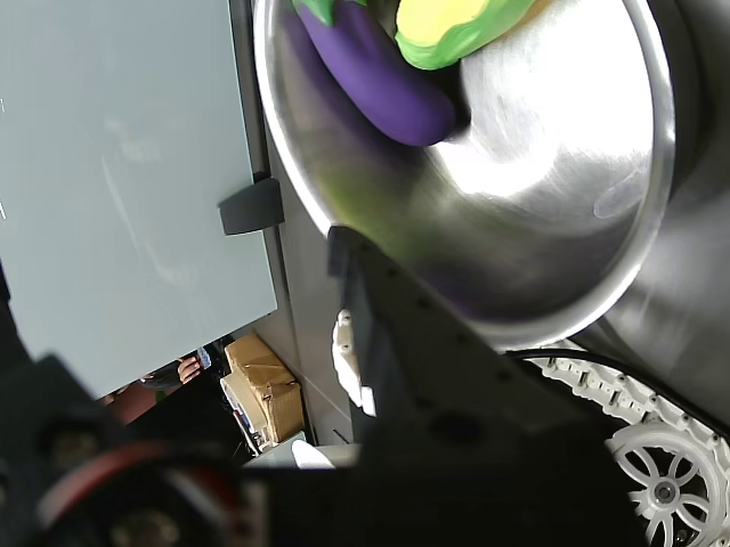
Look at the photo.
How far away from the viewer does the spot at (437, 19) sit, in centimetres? 20.4 centimetres
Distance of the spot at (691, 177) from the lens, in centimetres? 17.9 centimetres
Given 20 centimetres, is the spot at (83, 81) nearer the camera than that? no
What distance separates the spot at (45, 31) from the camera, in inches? 13.3 inches
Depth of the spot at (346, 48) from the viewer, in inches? 9.4 inches
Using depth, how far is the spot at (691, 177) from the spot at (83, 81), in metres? 0.497 metres
